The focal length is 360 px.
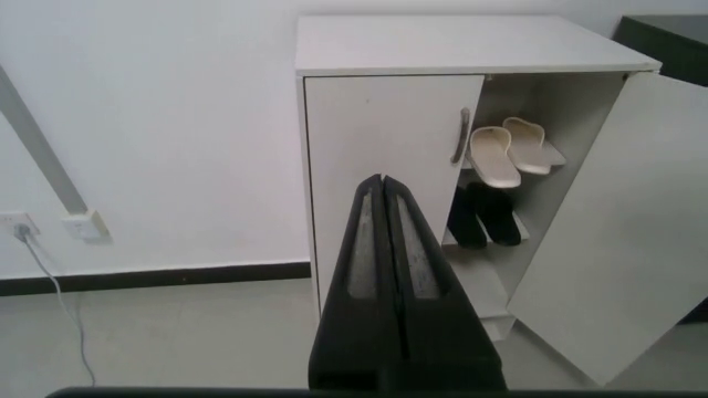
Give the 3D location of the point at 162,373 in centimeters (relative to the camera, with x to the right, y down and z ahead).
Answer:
(-47.1, 41.8, 88.8)

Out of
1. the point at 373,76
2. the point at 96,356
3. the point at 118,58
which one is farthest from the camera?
the point at 96,356

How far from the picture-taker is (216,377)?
882mm

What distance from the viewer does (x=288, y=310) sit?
100.9 centimetres

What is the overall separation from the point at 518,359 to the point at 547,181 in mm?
508

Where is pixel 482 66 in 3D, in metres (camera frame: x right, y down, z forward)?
(0.161, -0.170, 0.449)

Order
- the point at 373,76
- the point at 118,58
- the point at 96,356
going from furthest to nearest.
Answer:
the point at 96,356 > the point at 118,58 > the point at 373,76

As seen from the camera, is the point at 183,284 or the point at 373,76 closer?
the point at 373,76

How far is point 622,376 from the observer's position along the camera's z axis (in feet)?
2.991

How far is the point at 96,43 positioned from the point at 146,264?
59.2 centimetres

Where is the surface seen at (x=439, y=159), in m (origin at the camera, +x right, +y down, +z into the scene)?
(0.128, -0.065, 0.540)

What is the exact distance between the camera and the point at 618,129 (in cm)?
54.0

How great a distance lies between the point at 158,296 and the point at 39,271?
1.024 ft

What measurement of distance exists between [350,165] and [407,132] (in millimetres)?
93

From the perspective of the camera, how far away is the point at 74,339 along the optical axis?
943 millimetres

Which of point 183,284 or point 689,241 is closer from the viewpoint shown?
point 689,241

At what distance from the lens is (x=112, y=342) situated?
3.082ft

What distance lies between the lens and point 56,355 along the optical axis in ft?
3.005

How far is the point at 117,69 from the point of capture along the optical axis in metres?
0.661

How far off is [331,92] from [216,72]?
0.349 metres

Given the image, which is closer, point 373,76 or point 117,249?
point 373,76

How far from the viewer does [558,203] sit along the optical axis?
685 mm

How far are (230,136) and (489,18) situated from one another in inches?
21.75
